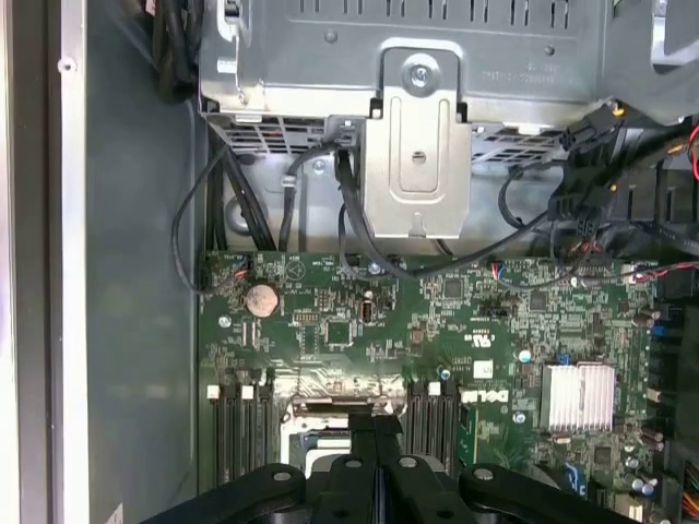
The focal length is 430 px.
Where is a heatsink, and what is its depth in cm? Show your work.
Pixel: (579, 393)
Edges: (541, 398), (615, 398)
Size in the image = 615 - 541 = 74 px
Actual size ≈ 5.0 cm
Depth = focal length * actual size / size in the image = 430 * 5.0 / 74 = 29.1 cm
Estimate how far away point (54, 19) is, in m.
0.118
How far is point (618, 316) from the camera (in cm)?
29.3
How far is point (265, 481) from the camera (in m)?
0.103
